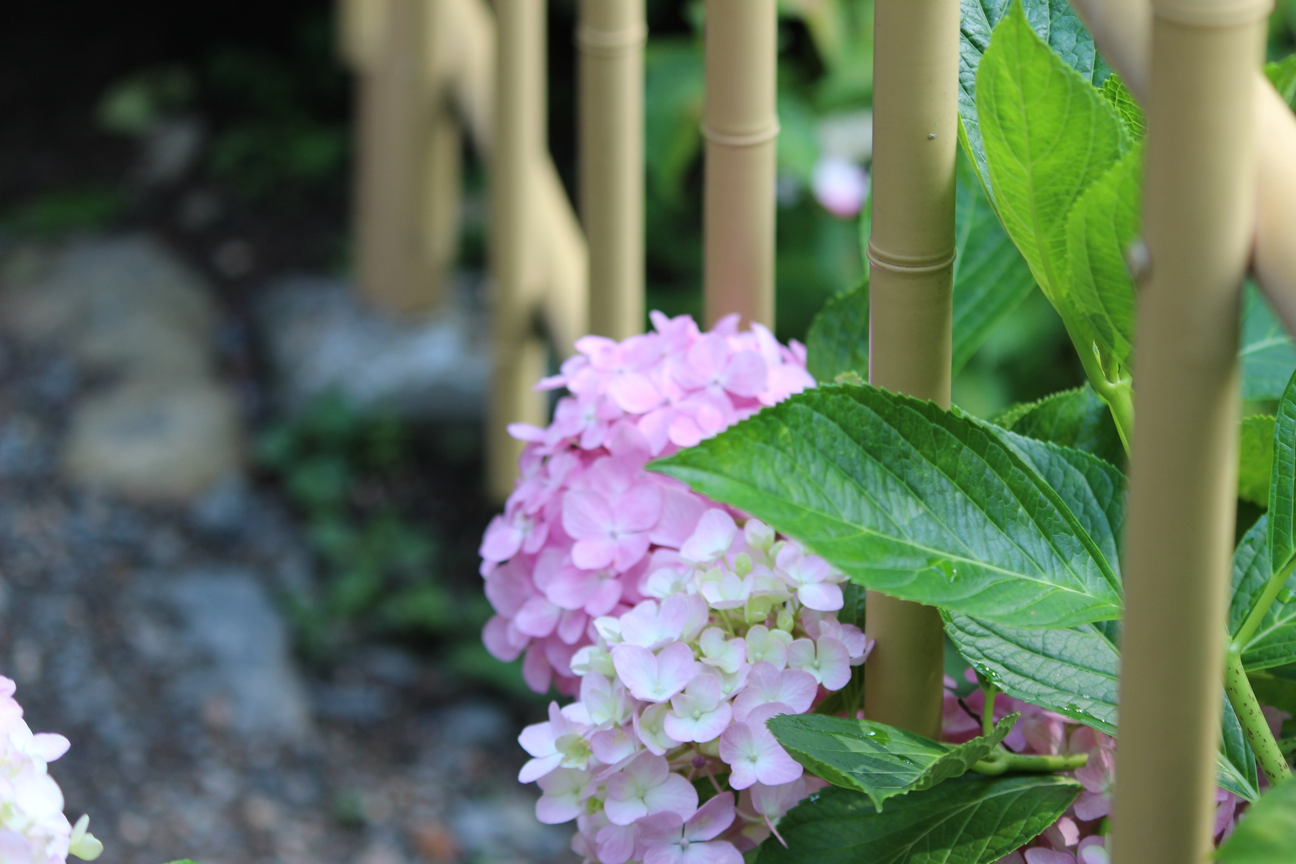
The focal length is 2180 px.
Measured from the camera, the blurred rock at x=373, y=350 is 2.248 metres away.
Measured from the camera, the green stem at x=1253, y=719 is 0.625 metres away.
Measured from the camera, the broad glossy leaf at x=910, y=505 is 0.625 metres away.
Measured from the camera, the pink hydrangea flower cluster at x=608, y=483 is 0.723 metres away.
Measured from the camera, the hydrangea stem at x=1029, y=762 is 0.671 metres away.
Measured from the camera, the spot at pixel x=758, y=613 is 0.679 metres away.
